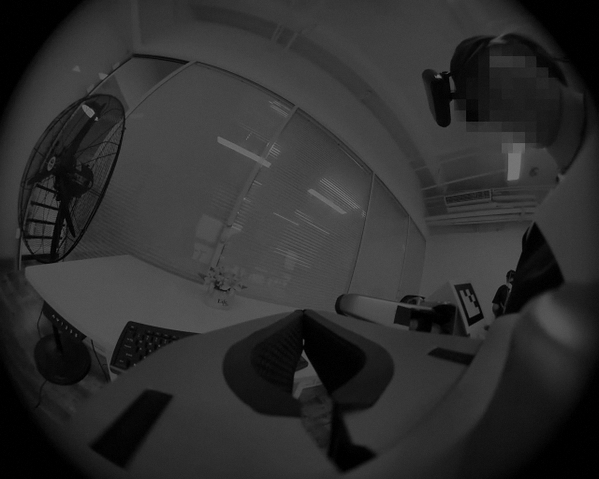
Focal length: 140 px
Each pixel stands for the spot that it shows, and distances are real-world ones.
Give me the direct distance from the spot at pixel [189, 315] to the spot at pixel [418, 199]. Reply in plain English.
The spot at pixel [189, 315] and the spot at pixel [418, 199] are 327.1 centimetres apart.
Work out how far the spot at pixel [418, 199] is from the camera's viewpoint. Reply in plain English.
Judging by eye, the spot at pixel [418, 199] is 210.4 centimetres from the camera.
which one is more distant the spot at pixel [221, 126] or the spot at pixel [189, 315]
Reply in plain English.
Comparing how far the spot at pixel [221, 126] and the spot at pixel [189, 315] are from the camera, the farther is the spot at pixel [221, 126].
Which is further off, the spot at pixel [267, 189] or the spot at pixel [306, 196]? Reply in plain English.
Comparing how far the spot at pixel [267, 189] and the spot at pixel [306, 196] are from the camera, the farther is the spot at pixel [306, 196].
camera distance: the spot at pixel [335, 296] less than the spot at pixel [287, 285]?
No.
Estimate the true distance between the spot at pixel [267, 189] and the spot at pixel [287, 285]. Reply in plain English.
The distance separating the spot at pixel [267, 189] and the spot at pixel [287, 285] is roughly 62.8 centimetres.
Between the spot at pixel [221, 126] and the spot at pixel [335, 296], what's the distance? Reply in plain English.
The spot at pixel [221, 126] and the spot at pixel [335, 296] are 148.4 centimetres apart.
